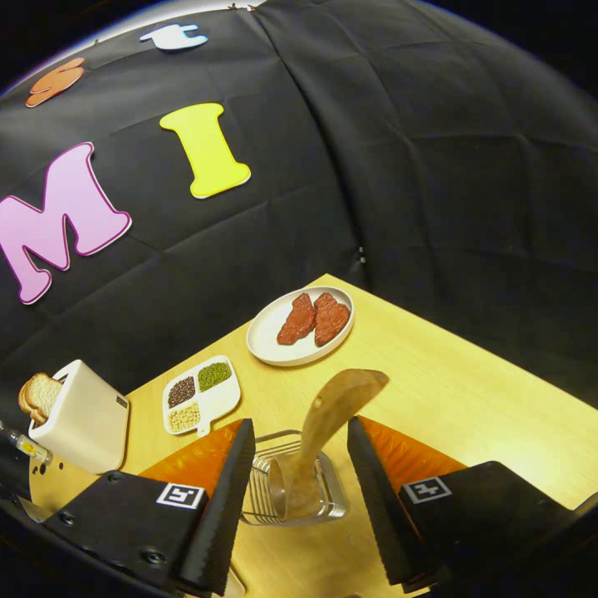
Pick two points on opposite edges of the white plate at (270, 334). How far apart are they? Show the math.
Physical size ~ 20.2 cm
Opposite edges: (251, 352), (352, 301)
Apparent size = sqrt((352 - 251)**2 + (352 - 301)**2) = 113 px
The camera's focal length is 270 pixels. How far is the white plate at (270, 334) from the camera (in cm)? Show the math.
Depth = focal length * physical size / apparent size = 270 * 20.2 / 113 = 48.3 cm
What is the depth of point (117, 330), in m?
0.542
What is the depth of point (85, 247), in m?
0.452
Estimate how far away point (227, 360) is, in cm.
45.6
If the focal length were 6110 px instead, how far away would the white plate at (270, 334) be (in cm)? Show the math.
Depth = focal length * physical size / apparent size = 6110 * 20.2 / 113 = 1092.2 cm
